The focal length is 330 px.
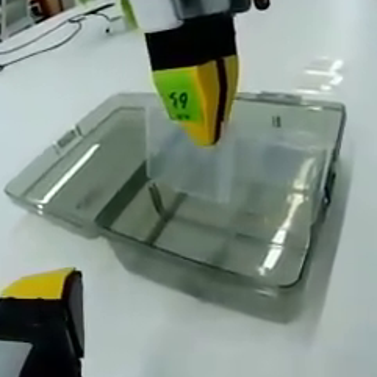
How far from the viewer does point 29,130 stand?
38.4cm

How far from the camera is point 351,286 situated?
0.168 metres

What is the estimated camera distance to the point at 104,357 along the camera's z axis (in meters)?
0.167

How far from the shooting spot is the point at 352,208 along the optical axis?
0.209 m

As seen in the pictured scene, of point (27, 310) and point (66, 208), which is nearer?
point (27, 310)

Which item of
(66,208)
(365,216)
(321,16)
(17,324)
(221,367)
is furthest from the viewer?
(321,16)

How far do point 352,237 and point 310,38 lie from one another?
0.396m

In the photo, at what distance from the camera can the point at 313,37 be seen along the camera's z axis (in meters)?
0.472

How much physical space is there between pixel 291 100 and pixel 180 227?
0.130 metres

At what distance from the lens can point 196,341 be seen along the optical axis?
167mm

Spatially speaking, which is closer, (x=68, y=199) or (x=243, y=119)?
(x=68, y=199)

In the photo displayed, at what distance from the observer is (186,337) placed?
17.0cm

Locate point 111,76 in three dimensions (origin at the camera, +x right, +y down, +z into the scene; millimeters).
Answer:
(-120, -163, 467)

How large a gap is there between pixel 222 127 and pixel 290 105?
102mm

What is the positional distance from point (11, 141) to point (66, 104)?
94mm

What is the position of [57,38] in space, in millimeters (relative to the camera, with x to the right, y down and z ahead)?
(-360, -367, 751)

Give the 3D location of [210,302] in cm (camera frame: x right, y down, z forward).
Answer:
(1.0, 6.6, 18.3)

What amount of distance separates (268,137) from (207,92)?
13.6 cm

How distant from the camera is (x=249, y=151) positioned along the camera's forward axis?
275 millimetres

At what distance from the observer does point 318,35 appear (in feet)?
1.554

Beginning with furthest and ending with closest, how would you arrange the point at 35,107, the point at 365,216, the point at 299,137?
the point at 35,107
the point at 299,137
the point at 365,216

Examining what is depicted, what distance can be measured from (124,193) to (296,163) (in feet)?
0.449

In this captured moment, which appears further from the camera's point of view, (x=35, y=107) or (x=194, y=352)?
(x=35, y=107)
